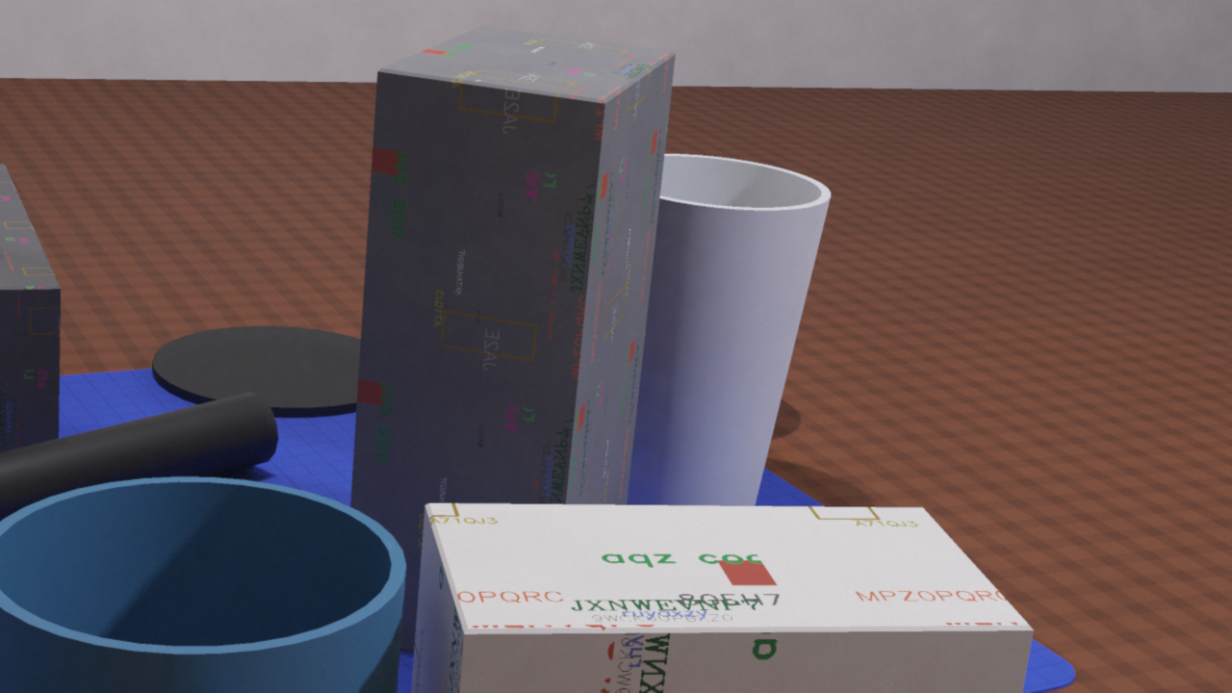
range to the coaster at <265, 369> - 745 mm
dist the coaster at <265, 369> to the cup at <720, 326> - 209 mm
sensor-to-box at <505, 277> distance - 505 mm
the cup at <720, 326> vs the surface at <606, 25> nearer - the cup at <720, 326>
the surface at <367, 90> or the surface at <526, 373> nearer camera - the surface at <526, 373>
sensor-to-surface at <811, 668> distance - 398 mm
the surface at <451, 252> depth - 507 mm
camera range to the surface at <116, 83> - 1264 mm
